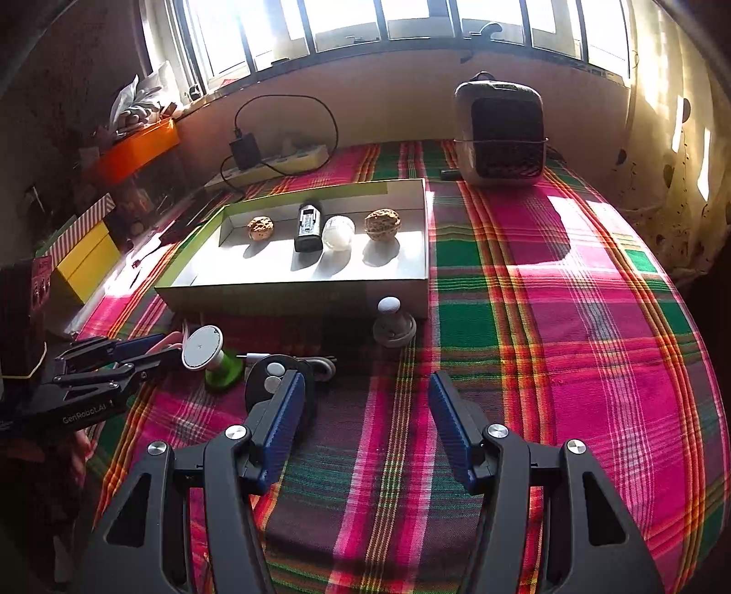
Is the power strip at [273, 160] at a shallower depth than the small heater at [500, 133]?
No

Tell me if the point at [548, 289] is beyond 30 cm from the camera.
No

